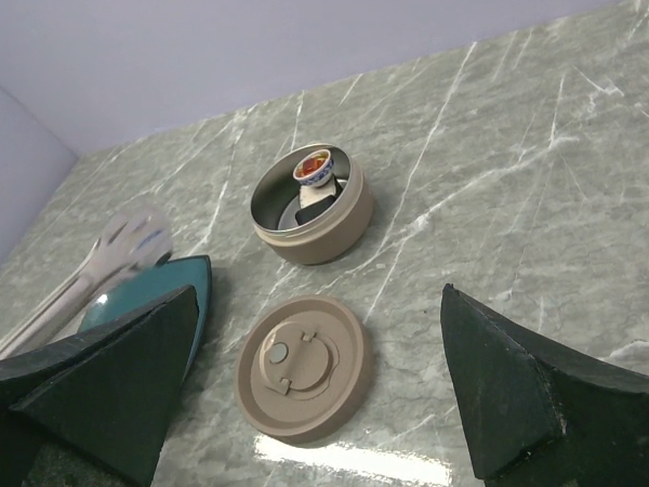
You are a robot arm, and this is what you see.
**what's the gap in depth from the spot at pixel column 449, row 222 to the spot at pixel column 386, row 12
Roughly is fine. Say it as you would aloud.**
fourteen centimetres

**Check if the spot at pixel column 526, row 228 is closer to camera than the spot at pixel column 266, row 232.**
yes

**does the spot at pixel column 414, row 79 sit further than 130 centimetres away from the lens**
no

